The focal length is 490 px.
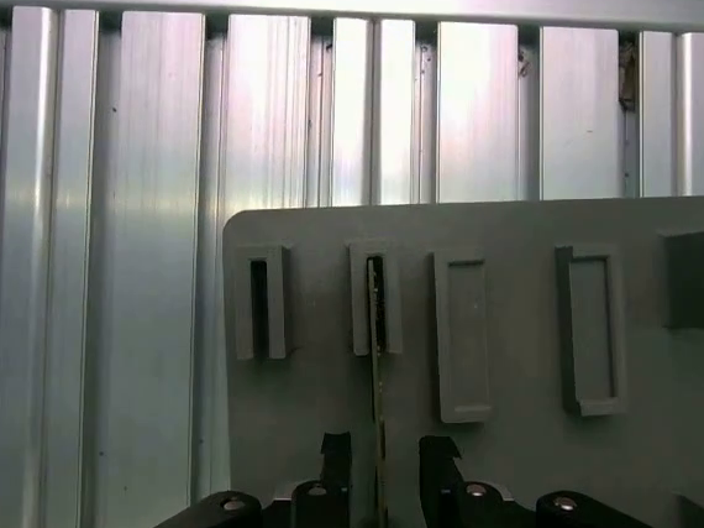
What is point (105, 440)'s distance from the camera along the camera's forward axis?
0.582 ft

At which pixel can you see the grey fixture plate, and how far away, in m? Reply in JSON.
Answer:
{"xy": [515, 469], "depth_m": 0.172}

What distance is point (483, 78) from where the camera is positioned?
0.613ft

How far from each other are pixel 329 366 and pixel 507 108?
0.386 feet

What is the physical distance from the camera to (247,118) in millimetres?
184

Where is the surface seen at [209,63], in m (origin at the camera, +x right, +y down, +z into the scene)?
(-0.055, -0.077, 0.187)

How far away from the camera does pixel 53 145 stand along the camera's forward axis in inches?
7.21

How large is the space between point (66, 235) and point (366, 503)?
14.5cm

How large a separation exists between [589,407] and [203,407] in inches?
5.35

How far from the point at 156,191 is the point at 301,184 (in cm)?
5.4

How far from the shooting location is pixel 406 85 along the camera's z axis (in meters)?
0.186

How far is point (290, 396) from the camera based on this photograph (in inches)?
6.75

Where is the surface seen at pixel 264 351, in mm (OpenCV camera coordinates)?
(-28, 29, 159)

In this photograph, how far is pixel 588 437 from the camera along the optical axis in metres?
0.173

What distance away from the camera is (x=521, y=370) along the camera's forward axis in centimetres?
17.3

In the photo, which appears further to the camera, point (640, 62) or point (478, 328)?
point (640, 62)
